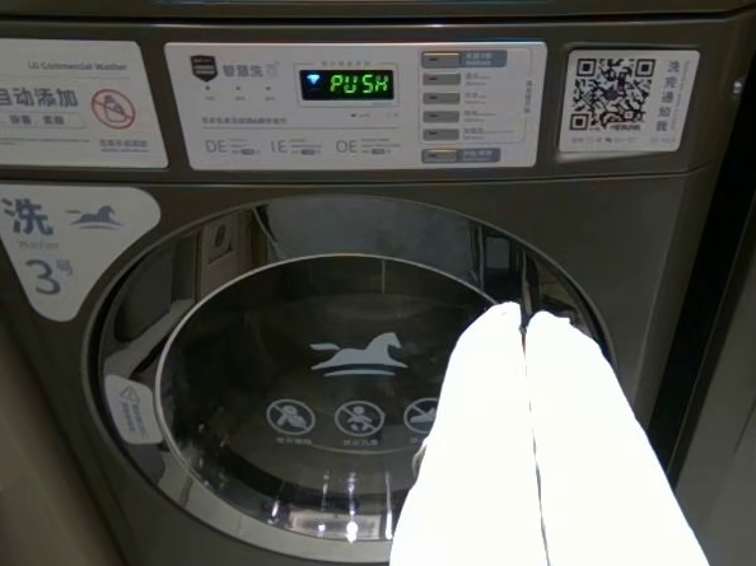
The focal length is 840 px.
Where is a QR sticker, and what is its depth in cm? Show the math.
Pixel: (629, 88)
Edge pixels: (565, 101), (687, 101)
Size in pixels = 687 - 565 = 122 px
Real size: about 10.0 cm
Distance = focal length * real size / size in pixels = 840 * 10.0 / 122 = 68.9 cm
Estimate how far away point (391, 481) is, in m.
1.012
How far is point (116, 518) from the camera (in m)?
1.076
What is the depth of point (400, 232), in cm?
74.4
